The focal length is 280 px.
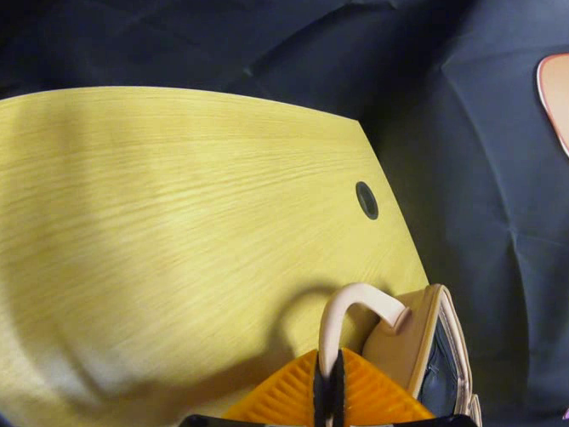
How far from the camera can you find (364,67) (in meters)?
0.36

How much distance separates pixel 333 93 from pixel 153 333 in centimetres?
44.2

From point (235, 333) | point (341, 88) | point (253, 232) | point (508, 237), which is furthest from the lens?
point (341, 88)

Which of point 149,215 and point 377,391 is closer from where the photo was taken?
point 377,391

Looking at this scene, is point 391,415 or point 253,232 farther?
point 253,232

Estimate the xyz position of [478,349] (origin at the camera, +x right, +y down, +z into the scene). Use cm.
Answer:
(37.3, 30.3, 36.4)

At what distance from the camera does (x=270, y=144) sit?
0.20m

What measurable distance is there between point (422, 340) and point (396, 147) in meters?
0.33

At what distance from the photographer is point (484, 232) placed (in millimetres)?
327

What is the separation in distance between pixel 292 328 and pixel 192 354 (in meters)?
0.07

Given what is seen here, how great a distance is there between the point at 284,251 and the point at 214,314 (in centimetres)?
6.6

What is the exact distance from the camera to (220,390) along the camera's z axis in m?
0.10

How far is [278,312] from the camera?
0.14 m

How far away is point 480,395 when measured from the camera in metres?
0.37

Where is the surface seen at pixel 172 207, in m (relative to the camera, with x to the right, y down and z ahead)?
(-0.053, -0.004, 0.120)

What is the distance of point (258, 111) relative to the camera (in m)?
0.20

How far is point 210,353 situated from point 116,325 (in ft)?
0.15

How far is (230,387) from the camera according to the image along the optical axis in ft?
0.33

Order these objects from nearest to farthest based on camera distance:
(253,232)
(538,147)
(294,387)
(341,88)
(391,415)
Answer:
(391,415) → (294,387) → (253,232) → (538,147) → (341,88)

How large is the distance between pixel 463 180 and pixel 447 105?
0.429ft

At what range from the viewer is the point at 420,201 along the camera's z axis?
1.240 ft

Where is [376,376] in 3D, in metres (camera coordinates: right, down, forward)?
(0.037, 0.081, 0.092)

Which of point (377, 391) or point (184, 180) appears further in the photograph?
point (184, 180)
